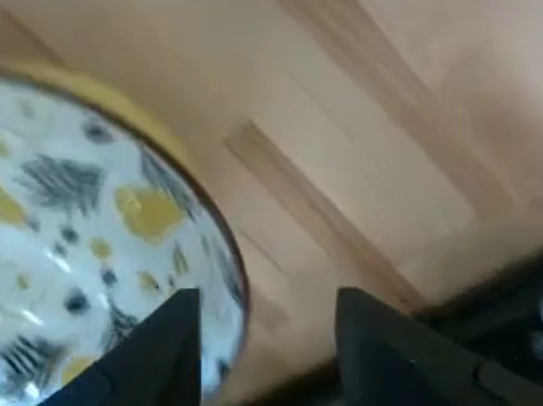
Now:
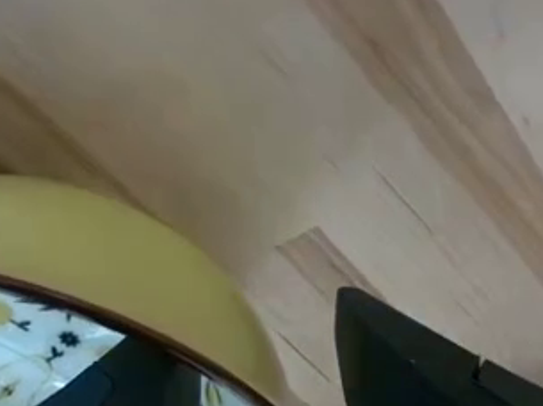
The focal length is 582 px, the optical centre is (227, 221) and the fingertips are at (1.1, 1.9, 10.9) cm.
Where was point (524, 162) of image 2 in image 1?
[385, 46]
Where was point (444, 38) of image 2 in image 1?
out of view
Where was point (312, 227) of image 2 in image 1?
[247, 121]
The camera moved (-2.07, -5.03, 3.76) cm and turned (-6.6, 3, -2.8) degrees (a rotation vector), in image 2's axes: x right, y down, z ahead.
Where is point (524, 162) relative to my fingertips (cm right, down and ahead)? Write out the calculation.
Match in image 1: (385, 46)
Lens distortion: small
Without the rotation = (385, 46) rotated by (6.6, -3, 2.8) degrees = (369, -20)
Parallax in y = -20 - 162 = -182 px
Pixels from centre = -20 - 221 = -241 px
Depth = (focal length × move down - pixels from centre × move ahead) / parallax = (582 × (-5.03) - (-241) × 3.76) / (-182) = (-2927.46 - (-906.16)) / (-182) = -2021.3 / (-182) = 11.1 cm
Right of the camera = (x - centre x) × depth / focal length = (524 - 227) × 11.1 / 582 = 5.7 cm
Down from the camera = (y - centre y) × depth / focal length = (162 - 221) × 11.1 / 582 = -1.1 cm
Offset = (right, down, depth) - fingertips = (5.7, -1.1, 11.1) - (1.1, 1.9, 10.9) = (4.6, -3.0, 0.2) cm
Between the fingers? no
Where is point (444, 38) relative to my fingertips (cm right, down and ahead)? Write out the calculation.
Match in image 1: out of view, so can't triangulate
Depth ≈ 9.8 cm
Right of the camera = (x - centre x) × depth / focal length = (444 - 227) × 9.8 / 582 = 3.7 cm
Down from the camera = (y - centre y) × depth / focal length = (38 - 221) × 9.8 / 582 = -3.1 cm
Offset = (right, down, depth) - fingertips = (3.7, -3.1, 9.8) - (1.1, 1.9, 10.9) = (2.6, -5.0, -1.1) cm
Between the fingers? no
